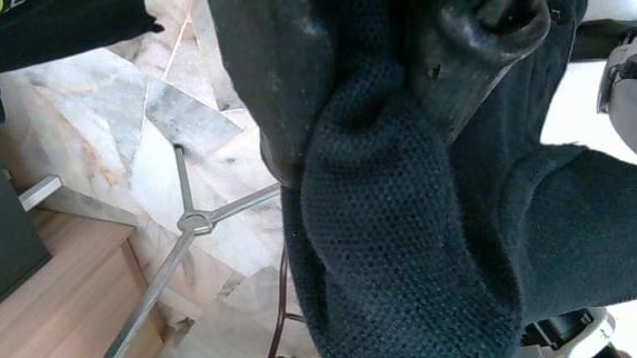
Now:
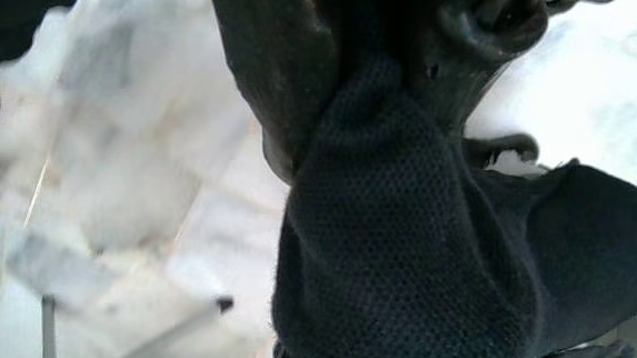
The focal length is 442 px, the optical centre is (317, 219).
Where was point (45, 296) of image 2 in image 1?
[176, 143]
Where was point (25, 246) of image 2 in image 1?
[162, 97]
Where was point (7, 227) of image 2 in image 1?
[149, 78]
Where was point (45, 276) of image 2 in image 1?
[177, 125]
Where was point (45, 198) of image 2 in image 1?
[181, 53]
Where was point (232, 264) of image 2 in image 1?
hidden
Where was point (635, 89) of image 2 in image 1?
out of view
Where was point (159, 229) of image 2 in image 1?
hidden
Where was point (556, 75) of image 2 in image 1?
out of view
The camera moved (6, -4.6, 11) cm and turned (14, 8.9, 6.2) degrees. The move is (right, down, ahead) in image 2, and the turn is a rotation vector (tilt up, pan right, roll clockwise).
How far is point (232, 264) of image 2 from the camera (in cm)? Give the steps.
Same point in image 1: hidden, so can't triangulate
Estimated depth ~ 91.4 cm
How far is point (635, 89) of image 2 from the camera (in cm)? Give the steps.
Same point in image 1: out of view, so can't triangulate
Estimated depth ~ 69.3 cm
